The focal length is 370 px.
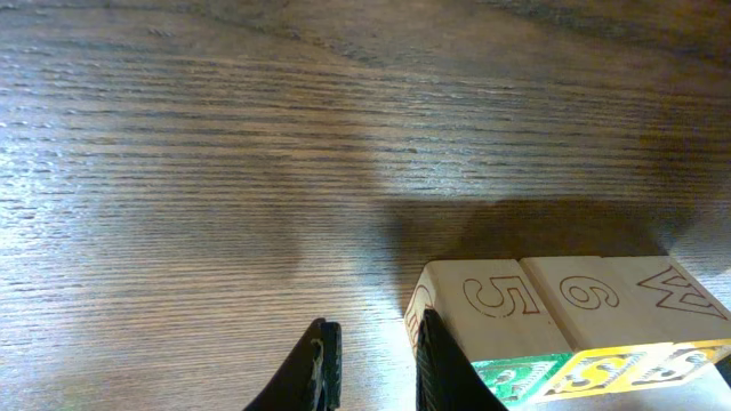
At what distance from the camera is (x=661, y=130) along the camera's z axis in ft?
0.292

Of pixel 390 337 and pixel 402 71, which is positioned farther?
pixel 390 337

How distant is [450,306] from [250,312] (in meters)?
0.056

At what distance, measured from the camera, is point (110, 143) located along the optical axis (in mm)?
68

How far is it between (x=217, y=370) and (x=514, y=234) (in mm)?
106

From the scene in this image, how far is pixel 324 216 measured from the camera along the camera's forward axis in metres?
0.088

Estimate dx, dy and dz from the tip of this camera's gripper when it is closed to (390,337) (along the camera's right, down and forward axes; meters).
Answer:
(0.009, 0.012, 0.035)

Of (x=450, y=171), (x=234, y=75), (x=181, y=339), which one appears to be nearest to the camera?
(x=234, y=75)

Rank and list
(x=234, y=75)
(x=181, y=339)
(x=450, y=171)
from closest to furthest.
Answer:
(x=234, y=75) < (x=450, y=171) < (x=181, y=339)

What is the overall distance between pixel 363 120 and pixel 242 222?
3.7cm

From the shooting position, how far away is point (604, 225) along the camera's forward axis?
0.109 metres

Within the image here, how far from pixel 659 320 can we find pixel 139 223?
0.445ft

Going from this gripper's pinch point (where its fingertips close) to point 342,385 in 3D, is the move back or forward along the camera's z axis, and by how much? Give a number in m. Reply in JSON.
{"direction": "forward", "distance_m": 0.053}

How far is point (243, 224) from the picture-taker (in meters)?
0.086

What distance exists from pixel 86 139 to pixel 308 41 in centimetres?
4.4

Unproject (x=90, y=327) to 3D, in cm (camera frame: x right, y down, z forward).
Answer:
(-7.5, 3.3, 10.0)

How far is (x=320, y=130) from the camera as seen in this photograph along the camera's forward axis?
0.242 ft

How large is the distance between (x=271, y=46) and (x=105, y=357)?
0.106 meters

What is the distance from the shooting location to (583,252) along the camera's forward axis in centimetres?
11.7

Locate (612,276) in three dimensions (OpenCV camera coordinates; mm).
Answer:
(75, 21, 112)

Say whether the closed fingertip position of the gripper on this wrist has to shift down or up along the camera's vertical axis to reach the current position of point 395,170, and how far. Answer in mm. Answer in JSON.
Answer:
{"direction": "up", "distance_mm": 42}

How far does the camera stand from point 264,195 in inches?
3.21

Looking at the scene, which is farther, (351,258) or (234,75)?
(351,258)

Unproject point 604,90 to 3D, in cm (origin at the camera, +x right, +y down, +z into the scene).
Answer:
(5.1, -2.5, 7.9)

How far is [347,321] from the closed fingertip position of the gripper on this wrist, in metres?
0.024

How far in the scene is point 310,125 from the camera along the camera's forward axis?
0.238ft
